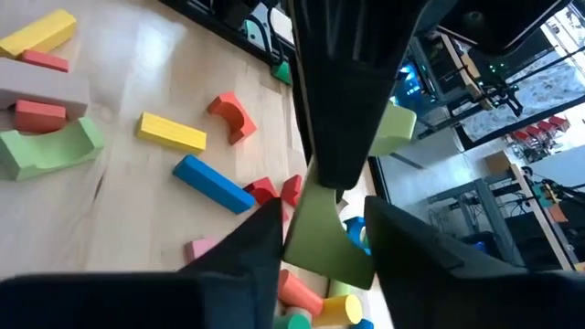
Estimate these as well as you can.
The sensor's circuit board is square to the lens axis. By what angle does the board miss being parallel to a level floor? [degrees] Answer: 51 deg
